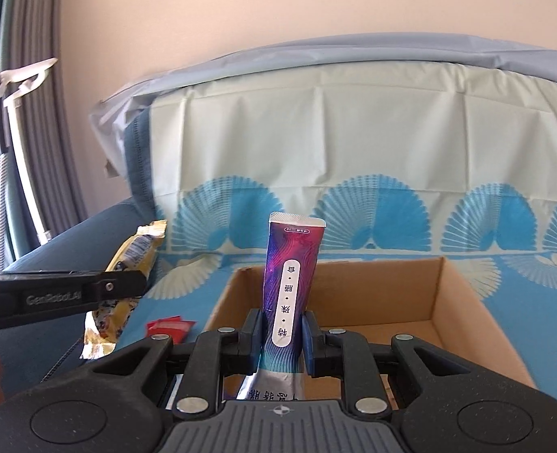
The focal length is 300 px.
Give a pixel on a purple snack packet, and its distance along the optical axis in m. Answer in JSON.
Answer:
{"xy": [289, 286], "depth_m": 0.146}

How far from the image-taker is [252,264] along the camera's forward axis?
62.8 cm

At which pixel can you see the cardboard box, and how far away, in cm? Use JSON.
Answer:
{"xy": [460, 298], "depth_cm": 29.9}

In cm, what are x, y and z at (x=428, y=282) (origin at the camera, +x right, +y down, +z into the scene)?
(20.0, 7.2, 36.4)

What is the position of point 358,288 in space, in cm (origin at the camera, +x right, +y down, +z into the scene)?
(10.4, 8.0, 38.0)

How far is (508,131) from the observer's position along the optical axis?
513mm

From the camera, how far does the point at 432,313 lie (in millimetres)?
380

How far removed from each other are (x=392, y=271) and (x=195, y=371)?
1.117 feet

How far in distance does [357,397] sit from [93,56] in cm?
114.3

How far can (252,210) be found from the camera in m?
0.626

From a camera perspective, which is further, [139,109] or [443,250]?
[139,109]

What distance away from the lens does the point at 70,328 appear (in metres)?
0.385

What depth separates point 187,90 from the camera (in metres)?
0.641

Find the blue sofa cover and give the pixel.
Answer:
[549, 294]

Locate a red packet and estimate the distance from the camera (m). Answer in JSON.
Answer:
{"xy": [170, 325], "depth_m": 0.450}

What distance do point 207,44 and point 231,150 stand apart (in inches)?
14.75

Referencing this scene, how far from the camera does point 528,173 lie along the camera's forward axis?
51.6cm

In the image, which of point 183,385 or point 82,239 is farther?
point 82,239

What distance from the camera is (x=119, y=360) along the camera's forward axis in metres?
0.073

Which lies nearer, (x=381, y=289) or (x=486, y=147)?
(x=381, y=289)

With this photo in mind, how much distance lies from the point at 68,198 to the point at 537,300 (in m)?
1.339
